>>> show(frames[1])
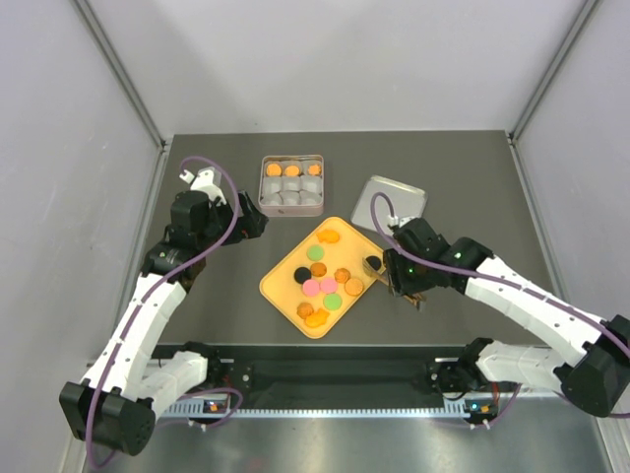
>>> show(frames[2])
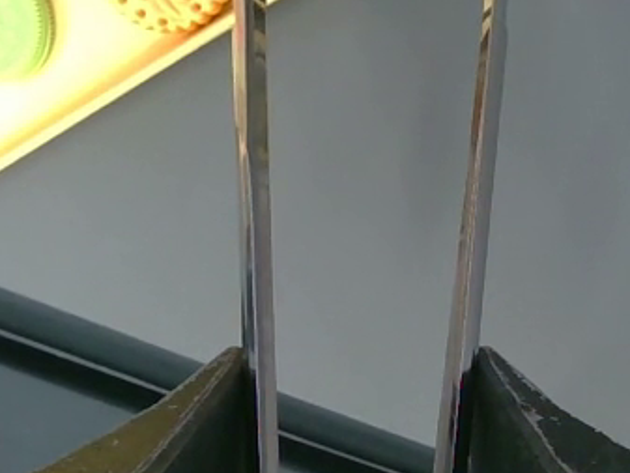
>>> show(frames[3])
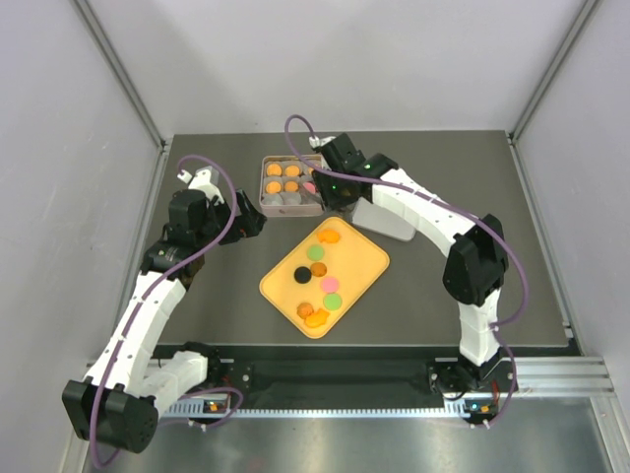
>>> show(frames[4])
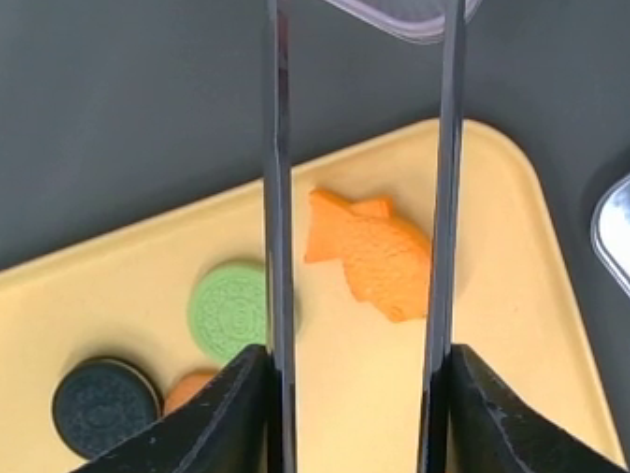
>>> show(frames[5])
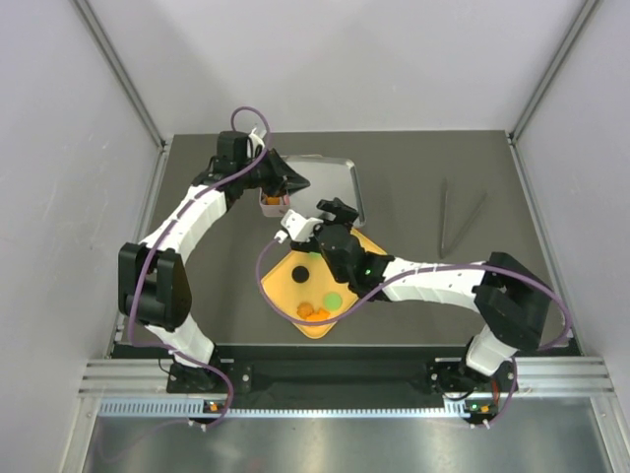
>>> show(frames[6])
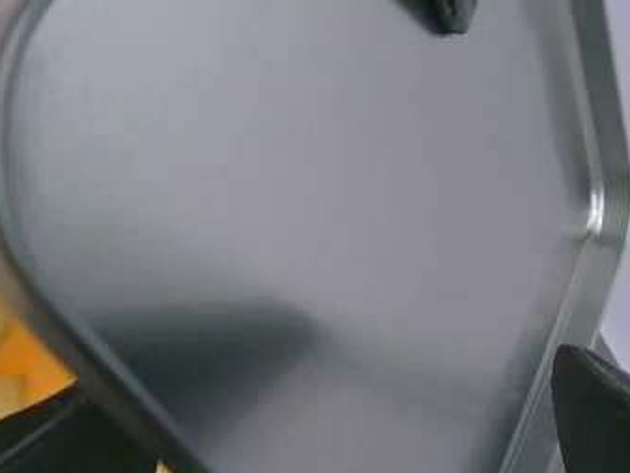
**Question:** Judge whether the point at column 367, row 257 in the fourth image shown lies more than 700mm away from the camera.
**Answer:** No.

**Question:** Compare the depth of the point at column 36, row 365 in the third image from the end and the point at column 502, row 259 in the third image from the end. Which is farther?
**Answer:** Comparing the point at column 502, row 259 in the third image from the end and the point at column 36, row 365 in the third image from the end, the more distant object is the point at column 36, row 365 in the third image from the end.

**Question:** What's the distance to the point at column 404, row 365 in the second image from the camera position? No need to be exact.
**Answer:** Looking through the camera, the point at column 404, row 365 in the second image is about 276mm away.

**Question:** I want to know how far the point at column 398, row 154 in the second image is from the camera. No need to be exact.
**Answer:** The point at column 398, row 154 in the second image lies at roughly 245mm from the camera.

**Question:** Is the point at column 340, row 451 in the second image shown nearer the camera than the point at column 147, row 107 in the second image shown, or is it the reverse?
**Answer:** Of the point at column 340, row 451 in the second image shown and the point at column 147, row 107 in the second image shown, the shallower in depth is the point at column 147, row 107 in the second image shown.

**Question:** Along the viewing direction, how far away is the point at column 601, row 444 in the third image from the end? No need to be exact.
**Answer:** The image puts the point at column 601, row 444 in the third image from the end at a depth of 284mm.

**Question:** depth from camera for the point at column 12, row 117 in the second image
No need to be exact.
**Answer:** The distance from the camera to the point at column 12, row 117 in the second image is 268mm.

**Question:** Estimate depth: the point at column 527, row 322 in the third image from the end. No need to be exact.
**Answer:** The camera is separated from the point at column 527, row 322 in the third image from the end by 282mm.

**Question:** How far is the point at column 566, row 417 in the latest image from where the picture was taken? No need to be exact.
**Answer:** The depth of the point at column 566, row 417 in the latest image is 136mm.

